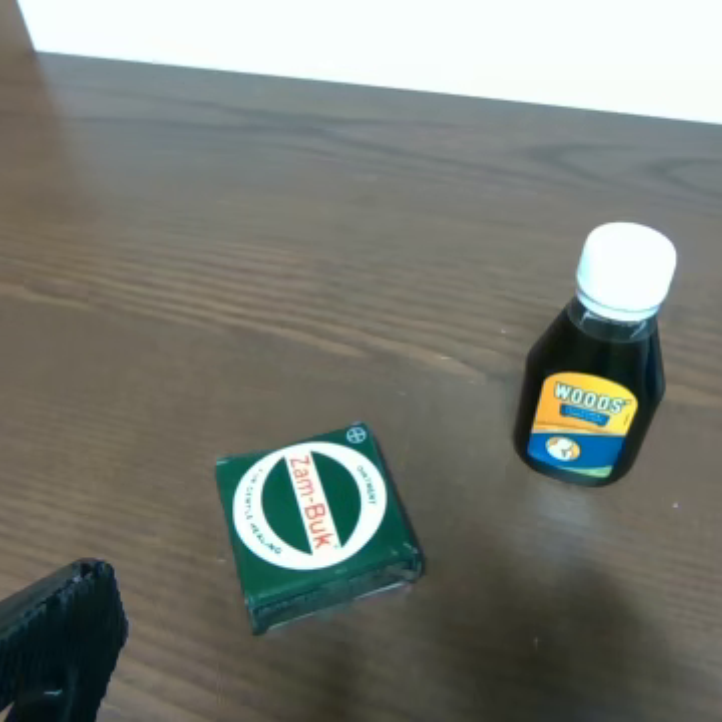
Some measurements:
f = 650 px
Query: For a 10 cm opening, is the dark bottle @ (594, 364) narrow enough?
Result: Yes
